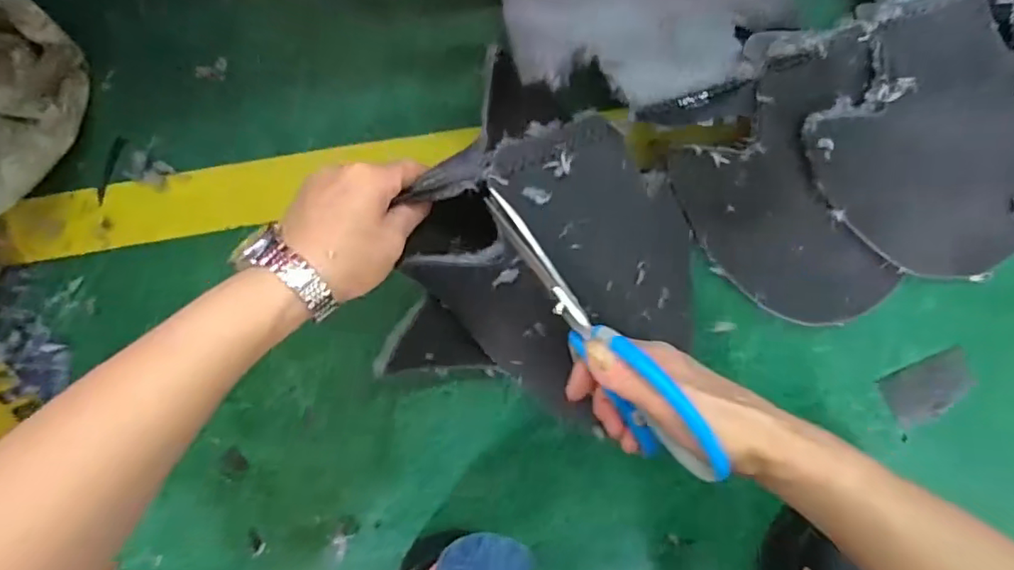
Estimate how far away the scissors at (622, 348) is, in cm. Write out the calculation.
Edge pixels: (486, 182), (724, 480)
Actual size across the view ≈ 20.8 cm
Apparent size = sqrt((724 - 486)^2 + (480 - 182)^2) = 381 px
Focal length ≈ 560 px
Distance = focal length * actual size / apparent size = 560 * 20.8 / 381 = 30.6 cm
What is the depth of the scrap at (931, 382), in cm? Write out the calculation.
Edge pixels: (887, 406), (970, 368)
Actual size across the view ≈ 7.4 cm
Apparent size = sqrt((970 - 887)^2 + (406 - 368)^2) = 91 px
Distance = focal length * actual size / apparent size = 560 * 7.4 / 91 = 45.5 cm
